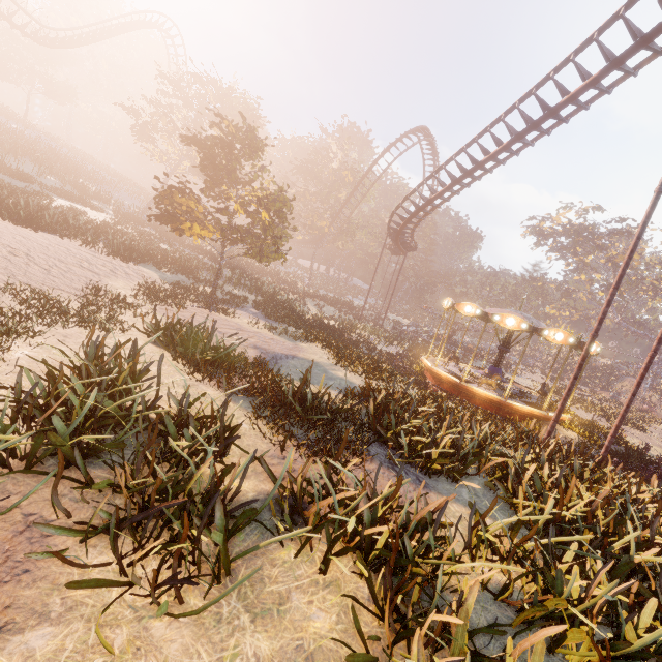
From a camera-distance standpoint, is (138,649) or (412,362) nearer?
(138,649)

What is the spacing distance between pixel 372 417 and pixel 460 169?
18703mm

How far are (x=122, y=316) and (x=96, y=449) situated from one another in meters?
7.44

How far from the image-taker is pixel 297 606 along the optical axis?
332 centimetres

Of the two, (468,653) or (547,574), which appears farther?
(547,574)

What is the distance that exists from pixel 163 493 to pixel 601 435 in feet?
69.0

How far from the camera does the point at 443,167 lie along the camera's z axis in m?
20.7

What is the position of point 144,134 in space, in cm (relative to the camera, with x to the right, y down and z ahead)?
(-1773, -1862, 3144)

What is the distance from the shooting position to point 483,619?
383cm

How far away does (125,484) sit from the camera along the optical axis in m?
4.09

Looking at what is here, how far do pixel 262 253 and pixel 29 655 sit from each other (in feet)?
43.2

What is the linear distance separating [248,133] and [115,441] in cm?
1297

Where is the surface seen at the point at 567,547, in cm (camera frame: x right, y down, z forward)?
(325, 298, 455)

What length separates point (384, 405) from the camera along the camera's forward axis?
8.80 metres

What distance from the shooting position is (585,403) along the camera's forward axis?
29547mm

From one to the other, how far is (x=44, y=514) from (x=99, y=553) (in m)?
0.78

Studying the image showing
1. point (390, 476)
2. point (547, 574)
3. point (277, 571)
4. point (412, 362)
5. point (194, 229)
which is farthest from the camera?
point (412, 362)

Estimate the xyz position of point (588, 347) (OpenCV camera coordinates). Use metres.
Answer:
(7.16, 0.45, 9.22)

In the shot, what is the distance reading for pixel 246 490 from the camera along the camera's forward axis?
4.68 m

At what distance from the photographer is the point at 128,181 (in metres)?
47.1

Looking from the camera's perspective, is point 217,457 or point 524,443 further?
point 524,443

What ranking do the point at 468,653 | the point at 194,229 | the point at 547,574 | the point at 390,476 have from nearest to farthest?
1. the point at 468,653
2. the point at 547,574
3. the point at 390,476
4. the point at 194,229

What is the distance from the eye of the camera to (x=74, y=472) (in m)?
4.06
